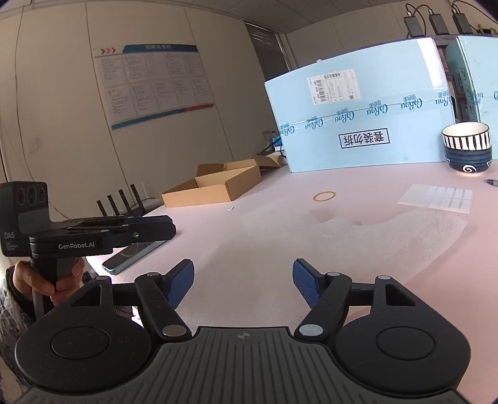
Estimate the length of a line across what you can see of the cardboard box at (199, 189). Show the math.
True span ≈ 31.0 cm
Edges: (162, 196), (261, 180)
Span in the image = √((261 − 162)² + (196 − 180)²) = 100 px
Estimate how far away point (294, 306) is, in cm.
18.9
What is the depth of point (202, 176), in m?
0.814
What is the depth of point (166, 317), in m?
0.062
